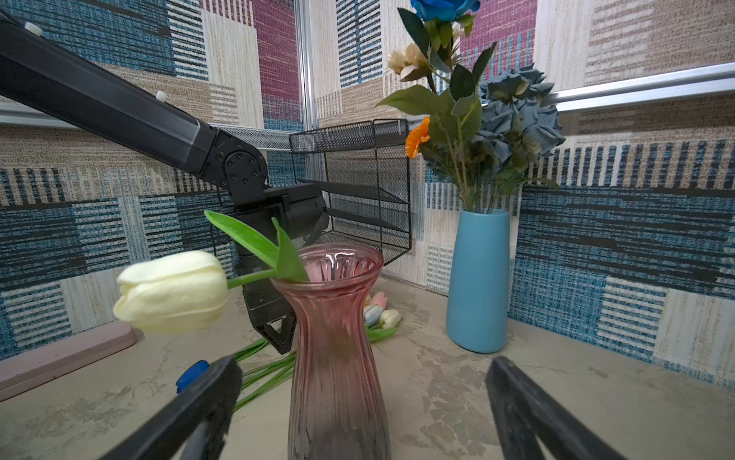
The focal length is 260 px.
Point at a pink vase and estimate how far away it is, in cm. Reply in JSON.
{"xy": [338, 424], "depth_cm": 21.4}
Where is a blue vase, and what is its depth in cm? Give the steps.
Location: (478, 281)
Endpoints: (474, 351), (483, 214)
Apparent span = √((483 − 474)² + (351 − 214)²) = 137 px
Real span ≈ 21.0 cm
Depth = focal length × real span / apparent span = 260 × 21.0 / 137 = 39.9 cm
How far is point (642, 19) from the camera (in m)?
0.368
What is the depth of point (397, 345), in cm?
45.6
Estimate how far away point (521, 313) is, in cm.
54.9
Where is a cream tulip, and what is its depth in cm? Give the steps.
Location: (174, 288)
Endpoints: (163, 257), (176, 331)
Apparent span = √((176 − 163)² + (331 − 257)²) = 75 px
Real span ≈ 3.3 cm
Depth = focal length × real span / apparent span = 260 × 3.3 / 75 = 11.4 cm
